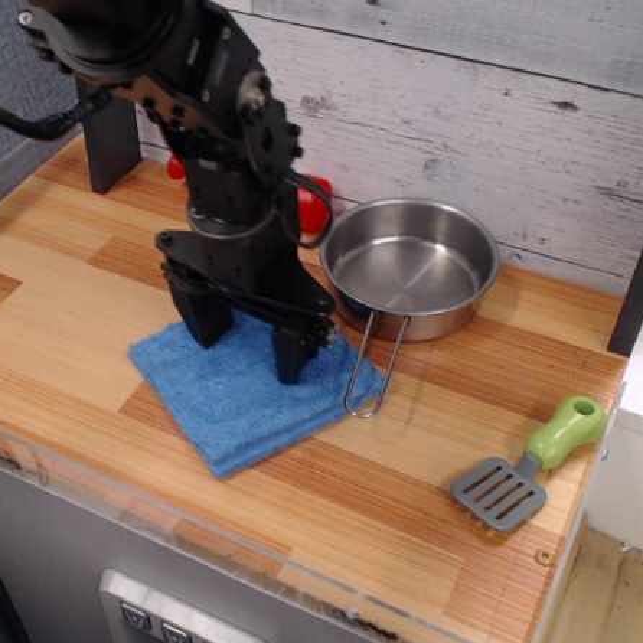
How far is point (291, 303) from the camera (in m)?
0.411
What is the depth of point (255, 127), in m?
0.336
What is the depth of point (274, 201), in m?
0.388
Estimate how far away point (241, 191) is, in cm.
36.3
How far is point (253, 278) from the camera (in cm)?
40.8
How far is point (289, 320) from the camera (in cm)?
42.8
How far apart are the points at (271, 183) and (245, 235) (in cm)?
2.6
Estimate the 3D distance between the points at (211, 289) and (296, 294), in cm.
5.4
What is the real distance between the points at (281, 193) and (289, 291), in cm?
4.7
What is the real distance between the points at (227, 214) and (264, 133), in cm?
4.5
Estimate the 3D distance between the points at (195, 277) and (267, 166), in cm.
10.6
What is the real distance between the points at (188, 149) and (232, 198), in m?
0.027
